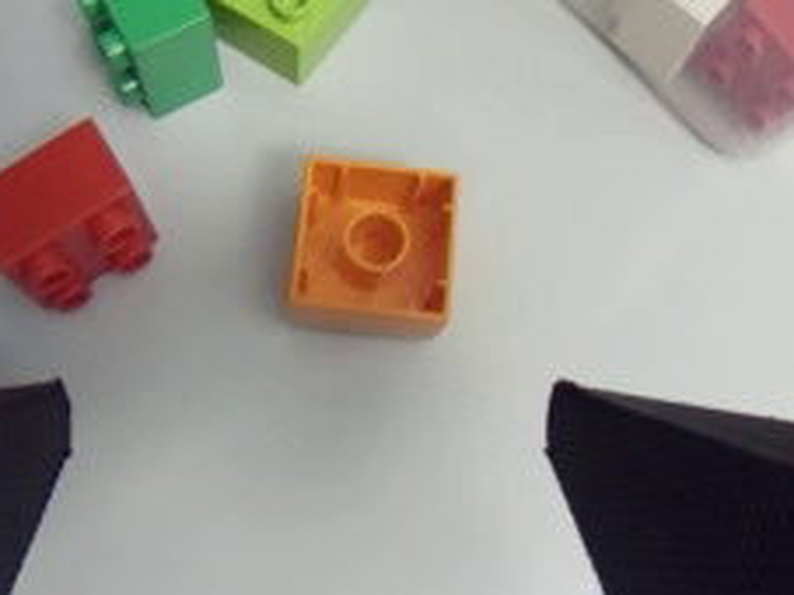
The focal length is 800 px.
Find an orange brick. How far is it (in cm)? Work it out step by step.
Pixel: (369, 278)
Edge pixels: (365, 332), (387, 165)
Size in pixels = √((387 - 365)² + (332 - 165)²) = 168 px
True size ≈ 3.4 cm
Depth = focal length · true size / size in pixels = 800 · 3.4 / 168 = 16.2 cm
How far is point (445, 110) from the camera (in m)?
0.193
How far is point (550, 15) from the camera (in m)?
0.204
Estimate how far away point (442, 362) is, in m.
0.170
